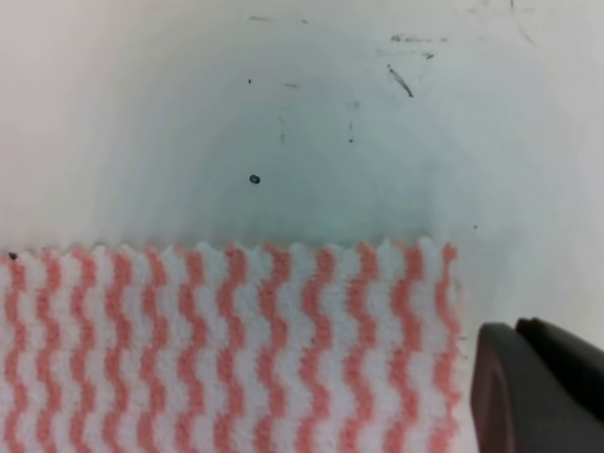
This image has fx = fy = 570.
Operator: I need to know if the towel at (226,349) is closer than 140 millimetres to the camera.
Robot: no
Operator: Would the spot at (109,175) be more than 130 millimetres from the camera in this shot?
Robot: yes
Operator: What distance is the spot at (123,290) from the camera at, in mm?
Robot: about 209 millimetres
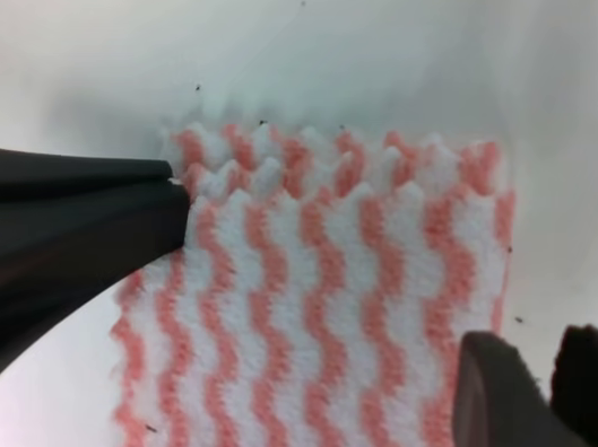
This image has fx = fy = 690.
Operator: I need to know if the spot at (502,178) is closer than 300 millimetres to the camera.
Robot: yes
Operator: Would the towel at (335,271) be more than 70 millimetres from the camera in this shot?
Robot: yes
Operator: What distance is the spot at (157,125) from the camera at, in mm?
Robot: about 190 millimetres
